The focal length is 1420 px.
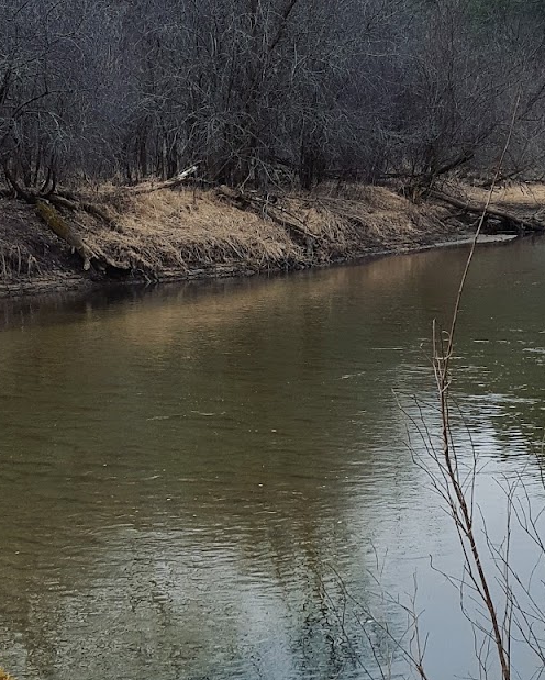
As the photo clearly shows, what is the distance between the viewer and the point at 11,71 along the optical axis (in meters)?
23.9

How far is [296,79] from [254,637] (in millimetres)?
25377

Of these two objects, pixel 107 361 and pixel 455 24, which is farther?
pixel 455 24

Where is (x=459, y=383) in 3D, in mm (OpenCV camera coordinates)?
(1995, 466, 15079)

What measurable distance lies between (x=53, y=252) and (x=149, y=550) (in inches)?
668

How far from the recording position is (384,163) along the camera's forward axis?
3616 centimetres

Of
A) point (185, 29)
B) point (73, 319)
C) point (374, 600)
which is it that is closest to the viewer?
point (374, 600)

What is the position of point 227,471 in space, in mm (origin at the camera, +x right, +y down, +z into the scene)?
(-352, 1043, 11222)

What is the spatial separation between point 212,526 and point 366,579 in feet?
5.06

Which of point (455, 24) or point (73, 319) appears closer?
point (73, 319)

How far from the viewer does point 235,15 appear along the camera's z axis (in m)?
31.2

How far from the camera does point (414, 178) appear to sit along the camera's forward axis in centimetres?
3720

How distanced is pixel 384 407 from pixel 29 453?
3587 millimetres

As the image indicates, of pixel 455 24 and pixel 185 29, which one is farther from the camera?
pixel 455 24

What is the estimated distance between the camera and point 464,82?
37.7 metres

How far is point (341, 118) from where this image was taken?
107 ft

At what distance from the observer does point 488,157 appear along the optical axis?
40.7 meters

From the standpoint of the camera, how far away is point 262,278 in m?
26.8

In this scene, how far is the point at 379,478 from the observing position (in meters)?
10.9

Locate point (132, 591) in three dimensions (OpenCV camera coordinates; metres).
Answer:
(-0.83, 1.48, 8.31)

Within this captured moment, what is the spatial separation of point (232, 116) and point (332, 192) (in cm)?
407

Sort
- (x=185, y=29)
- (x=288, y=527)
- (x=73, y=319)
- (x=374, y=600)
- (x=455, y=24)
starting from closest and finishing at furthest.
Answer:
1. (x=374, y=600)
2. (x=288, y=527)
3. (x=73, y=319)
4. (x=185, y=29)
5. (x=455, y=24)

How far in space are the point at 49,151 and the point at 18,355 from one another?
8985 mm
